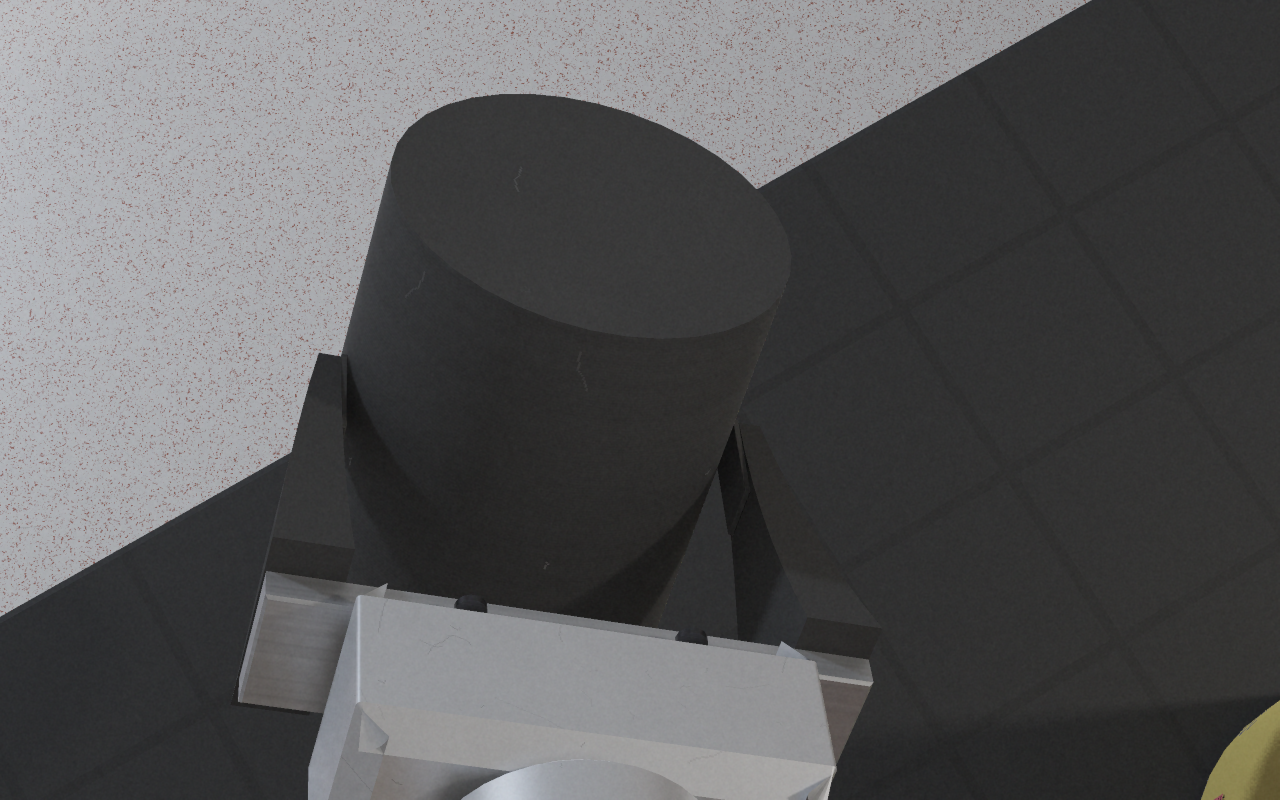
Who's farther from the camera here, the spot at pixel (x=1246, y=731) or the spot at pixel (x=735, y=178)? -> the spot at pixel (x=1246, y=731)
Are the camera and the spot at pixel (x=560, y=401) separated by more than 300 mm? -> yes
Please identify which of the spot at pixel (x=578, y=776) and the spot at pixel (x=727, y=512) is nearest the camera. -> the spot at pixel (x=578, y=776)
